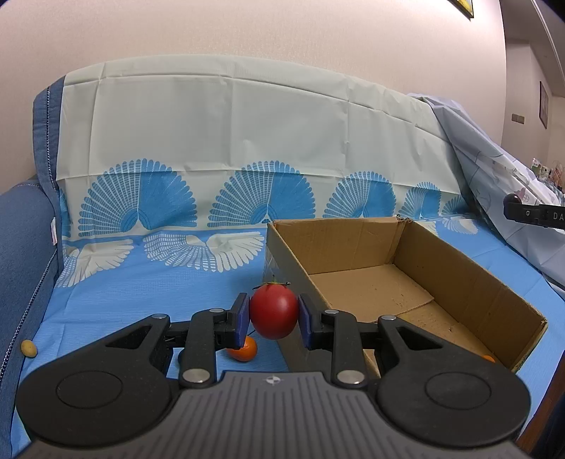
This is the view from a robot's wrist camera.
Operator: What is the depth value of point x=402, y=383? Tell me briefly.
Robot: Seen from the camera, point x=402, y=383 lies at a depth of 0.053 metres.
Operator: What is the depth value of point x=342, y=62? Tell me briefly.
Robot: Seen from the camera, point x=342, y=62 lies at a depth of 0.739 metres.
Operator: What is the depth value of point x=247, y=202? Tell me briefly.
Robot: Seen from the camera, point x=247, y=202 lies at a depth of 0.607 metres.
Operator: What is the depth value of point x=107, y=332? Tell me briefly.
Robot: Seen from the camera, point x=107, y=332 lies at a depth of 0.305 metres.
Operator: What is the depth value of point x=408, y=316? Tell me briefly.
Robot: Seen from the camera, point x=408, y=316 lies at a depth of 0.367 metres.
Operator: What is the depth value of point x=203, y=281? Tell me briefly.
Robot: Seen from the camera, point x=203, y=281 lies at a depth of 0.445 metres.
